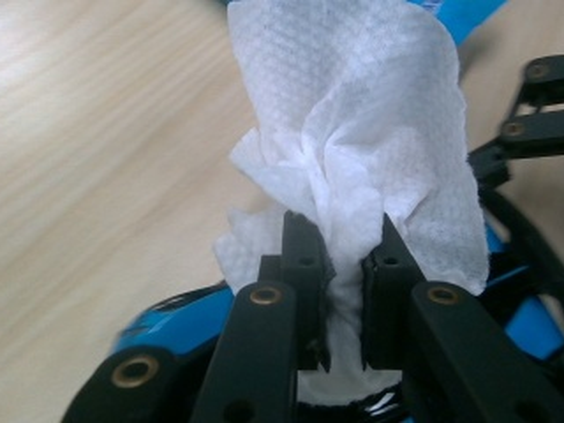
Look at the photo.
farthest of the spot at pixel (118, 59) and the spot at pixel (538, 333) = The spot at pixel (118, 59)
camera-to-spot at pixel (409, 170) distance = 10 cm
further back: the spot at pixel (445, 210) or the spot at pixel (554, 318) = The spot at pixel (554, 318)
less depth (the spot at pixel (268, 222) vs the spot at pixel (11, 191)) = The spot at pixel (268, 222)
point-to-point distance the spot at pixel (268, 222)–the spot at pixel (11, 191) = 11 cm
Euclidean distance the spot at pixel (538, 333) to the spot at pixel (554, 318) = 1 cm
